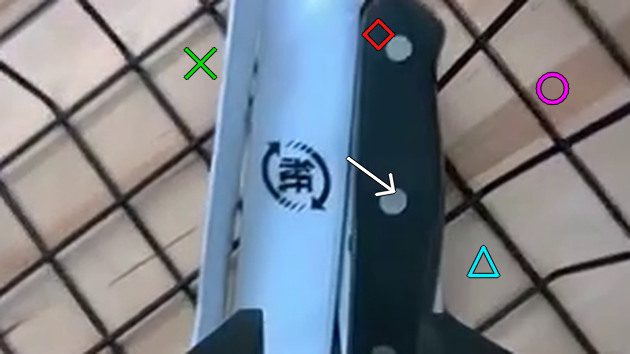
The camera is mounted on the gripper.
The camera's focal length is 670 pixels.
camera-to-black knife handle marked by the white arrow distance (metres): 0.16
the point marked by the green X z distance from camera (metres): 0.18
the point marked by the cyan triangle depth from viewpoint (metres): 0.17
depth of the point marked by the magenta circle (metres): 0.18
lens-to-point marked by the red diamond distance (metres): 0.16
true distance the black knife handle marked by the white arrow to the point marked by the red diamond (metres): 0.04
